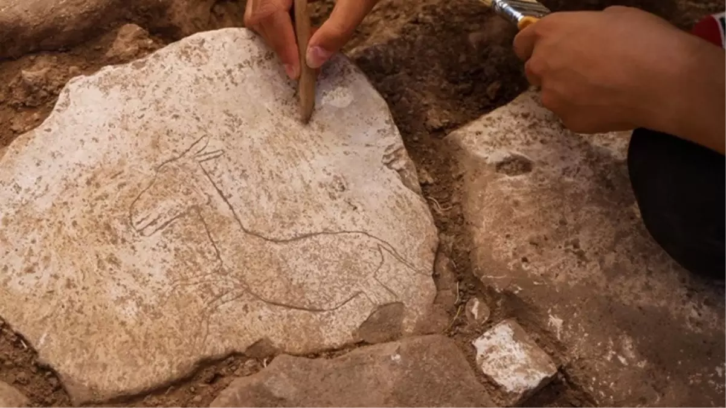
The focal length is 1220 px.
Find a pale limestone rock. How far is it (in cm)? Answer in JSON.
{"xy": [513, 361], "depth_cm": 73.3}
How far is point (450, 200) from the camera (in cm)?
78.8
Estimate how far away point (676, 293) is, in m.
0.746
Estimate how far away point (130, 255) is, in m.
0.736
